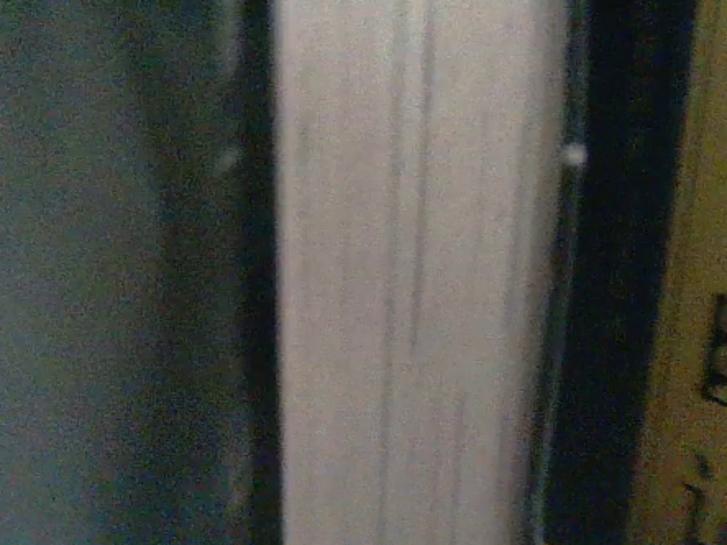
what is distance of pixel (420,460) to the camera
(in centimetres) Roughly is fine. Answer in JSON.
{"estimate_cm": 6}
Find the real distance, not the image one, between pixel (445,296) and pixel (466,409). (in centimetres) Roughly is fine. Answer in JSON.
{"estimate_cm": 1}
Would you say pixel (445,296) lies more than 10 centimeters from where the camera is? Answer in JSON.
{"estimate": false}
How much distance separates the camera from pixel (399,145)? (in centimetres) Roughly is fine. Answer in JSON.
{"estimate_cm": 6}
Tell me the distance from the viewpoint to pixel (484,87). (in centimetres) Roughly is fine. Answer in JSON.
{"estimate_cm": 6}
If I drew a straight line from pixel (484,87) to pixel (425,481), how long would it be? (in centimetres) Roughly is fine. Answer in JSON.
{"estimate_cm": 4}
